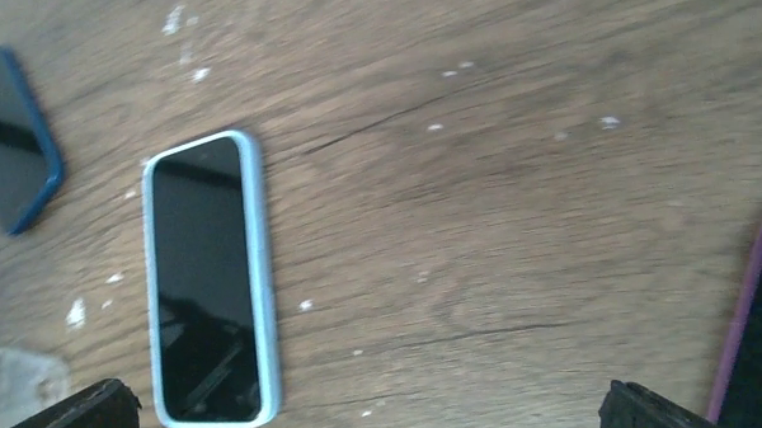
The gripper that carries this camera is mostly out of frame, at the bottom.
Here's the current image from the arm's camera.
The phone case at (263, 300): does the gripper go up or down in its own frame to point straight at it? Down.
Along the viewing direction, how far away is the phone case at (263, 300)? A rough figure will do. 24 cm.
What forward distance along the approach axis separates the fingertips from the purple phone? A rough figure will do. 5 cm.
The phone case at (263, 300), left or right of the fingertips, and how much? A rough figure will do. Left 5 cm.
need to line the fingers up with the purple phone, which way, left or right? Right.
